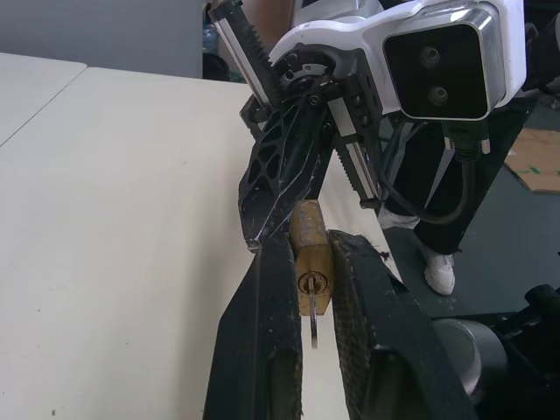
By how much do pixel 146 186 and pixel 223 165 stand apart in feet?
0.271

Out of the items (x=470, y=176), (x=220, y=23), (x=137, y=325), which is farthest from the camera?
(x=137, y=325)

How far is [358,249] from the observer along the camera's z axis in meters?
0.082

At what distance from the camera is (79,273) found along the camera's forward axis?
0.241 meters

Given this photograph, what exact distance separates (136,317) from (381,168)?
178mm

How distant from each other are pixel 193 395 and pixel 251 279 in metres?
0.156

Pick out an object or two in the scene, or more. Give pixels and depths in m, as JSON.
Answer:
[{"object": "brass padlock", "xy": [312, 258], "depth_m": 0.091}]

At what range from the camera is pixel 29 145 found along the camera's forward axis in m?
0.344

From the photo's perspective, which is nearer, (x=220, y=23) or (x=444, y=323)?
(x=220, y=23)

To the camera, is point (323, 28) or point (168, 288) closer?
point (323, 28)

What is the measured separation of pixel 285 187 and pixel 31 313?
0.195 meters

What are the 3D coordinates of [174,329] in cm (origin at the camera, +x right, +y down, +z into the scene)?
(-6.8, 7.6, 22.2)

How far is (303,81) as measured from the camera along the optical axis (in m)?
0.152

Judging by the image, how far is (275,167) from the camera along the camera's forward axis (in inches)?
5.25

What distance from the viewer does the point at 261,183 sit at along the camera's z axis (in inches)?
5.16

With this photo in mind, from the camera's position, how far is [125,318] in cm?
22.2

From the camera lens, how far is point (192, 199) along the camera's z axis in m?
0.317

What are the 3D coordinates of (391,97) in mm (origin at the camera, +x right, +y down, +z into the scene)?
(48, -50, 150)
